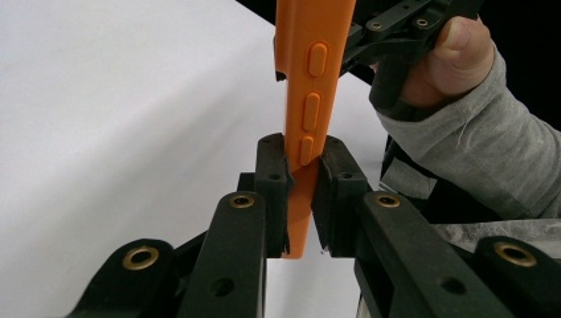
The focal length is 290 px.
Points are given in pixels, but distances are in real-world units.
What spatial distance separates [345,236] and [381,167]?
0.314 meters

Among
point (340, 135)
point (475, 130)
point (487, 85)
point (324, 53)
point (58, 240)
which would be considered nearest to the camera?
point (324, 53)

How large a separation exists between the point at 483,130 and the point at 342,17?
0.253m

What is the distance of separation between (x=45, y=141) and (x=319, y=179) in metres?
0.229

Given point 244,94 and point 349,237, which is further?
point 244,94

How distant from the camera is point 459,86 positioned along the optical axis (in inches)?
8.44

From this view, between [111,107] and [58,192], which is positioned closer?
[58,192]

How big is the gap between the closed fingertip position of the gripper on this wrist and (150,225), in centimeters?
15.2

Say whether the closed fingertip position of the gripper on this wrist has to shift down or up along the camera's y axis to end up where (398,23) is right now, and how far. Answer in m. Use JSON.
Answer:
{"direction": "up", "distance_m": 0.077}

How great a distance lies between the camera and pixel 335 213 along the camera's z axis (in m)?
0.082

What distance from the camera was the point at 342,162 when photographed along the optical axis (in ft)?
0.296

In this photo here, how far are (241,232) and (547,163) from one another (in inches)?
13.81

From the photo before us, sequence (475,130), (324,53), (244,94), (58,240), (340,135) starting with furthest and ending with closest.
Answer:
(340,135) → (244,94) → (475,130) → (58,240) → (324,53)

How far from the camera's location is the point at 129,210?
212 millimetres

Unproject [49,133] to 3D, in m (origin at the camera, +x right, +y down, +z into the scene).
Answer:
(-0.180, -0.020, 0.223)

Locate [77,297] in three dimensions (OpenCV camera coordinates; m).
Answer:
(-0.121, 0.083, 0.170)

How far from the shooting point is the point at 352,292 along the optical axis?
24.8 centimetres

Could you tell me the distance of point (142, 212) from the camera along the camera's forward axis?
216 millimetres

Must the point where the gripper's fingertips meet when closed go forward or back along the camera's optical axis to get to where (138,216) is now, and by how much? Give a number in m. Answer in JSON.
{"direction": "forward", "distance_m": 0.100}

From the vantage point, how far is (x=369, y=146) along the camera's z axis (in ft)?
1.297

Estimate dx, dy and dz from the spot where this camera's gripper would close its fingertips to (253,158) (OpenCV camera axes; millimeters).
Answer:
(-37, -7, 183)

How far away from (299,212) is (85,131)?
0.215 m

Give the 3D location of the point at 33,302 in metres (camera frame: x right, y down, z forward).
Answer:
(-0.138, 0.081, 0.160)

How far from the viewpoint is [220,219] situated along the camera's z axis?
0.221 feet

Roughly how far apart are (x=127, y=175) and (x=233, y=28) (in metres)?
0.306

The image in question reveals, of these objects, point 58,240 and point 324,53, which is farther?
point 58,240

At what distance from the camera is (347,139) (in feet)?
1.255
